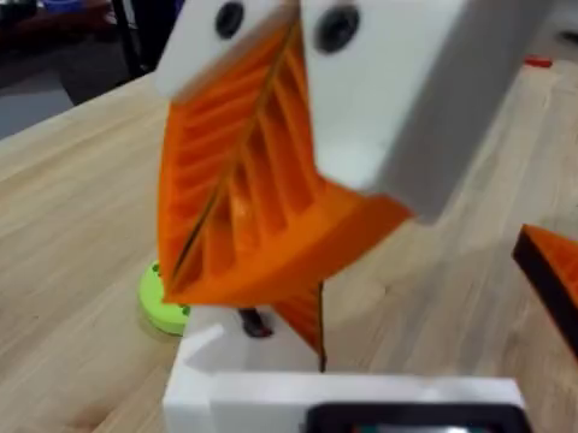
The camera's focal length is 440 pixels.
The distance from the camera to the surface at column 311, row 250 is 104 millimeters.
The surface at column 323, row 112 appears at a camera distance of 96 millimeters.
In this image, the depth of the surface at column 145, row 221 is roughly 461 millimeters.
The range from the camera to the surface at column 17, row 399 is 315 millimeters.
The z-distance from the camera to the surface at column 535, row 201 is 472 millimeters.
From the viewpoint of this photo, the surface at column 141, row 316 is 367 millimeters away.
